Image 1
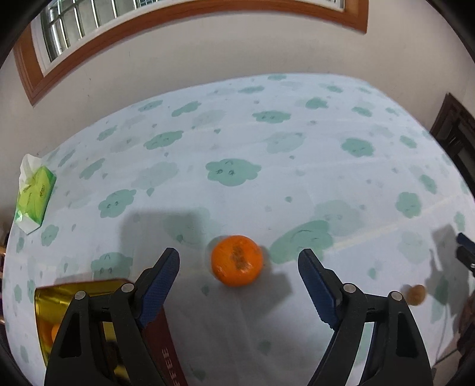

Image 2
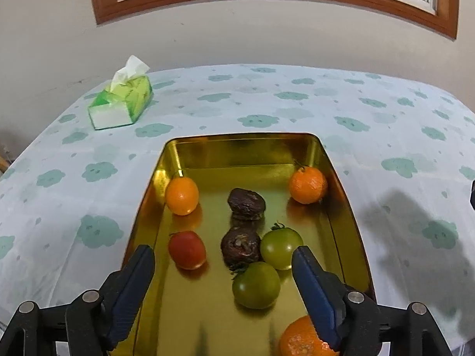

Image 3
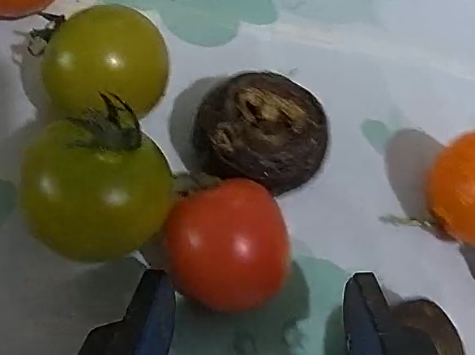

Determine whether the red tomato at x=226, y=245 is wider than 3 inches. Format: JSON {"value": false}
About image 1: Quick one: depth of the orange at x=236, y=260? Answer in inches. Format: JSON {"value_in": 5.1}
